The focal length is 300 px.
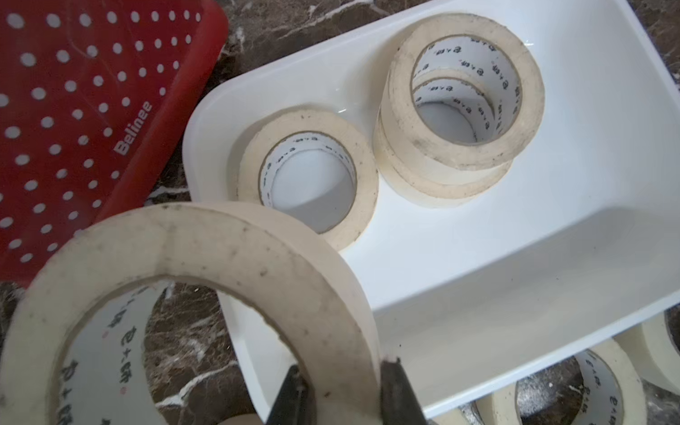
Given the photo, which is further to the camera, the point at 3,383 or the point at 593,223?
the point at 593,223

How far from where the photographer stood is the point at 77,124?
19.4 centimetres

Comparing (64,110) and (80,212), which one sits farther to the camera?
(80,212)

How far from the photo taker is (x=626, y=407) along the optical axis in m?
0.222

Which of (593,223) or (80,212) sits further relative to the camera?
(593,223)

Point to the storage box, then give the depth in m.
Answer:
(616,264), 0.250 m

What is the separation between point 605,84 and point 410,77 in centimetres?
17.9

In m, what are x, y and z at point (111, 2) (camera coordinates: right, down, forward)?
(-0.141, -0.122, 0.186)

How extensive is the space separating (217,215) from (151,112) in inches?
8.72

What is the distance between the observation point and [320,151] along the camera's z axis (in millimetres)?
285

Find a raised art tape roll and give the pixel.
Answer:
(176,254)

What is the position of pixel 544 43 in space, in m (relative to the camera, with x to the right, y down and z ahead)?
(0.194, -0.151, 0.282)

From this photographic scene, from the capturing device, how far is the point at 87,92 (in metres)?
0.193

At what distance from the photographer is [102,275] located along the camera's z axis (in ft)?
0.251

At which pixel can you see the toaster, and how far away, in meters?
(31,99), 0.168 meters

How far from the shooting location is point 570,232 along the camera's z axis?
272 mm

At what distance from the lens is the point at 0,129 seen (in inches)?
6.34

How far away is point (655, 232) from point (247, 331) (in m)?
0.326

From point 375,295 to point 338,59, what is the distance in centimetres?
18.6

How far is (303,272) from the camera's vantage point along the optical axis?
0.076 metres
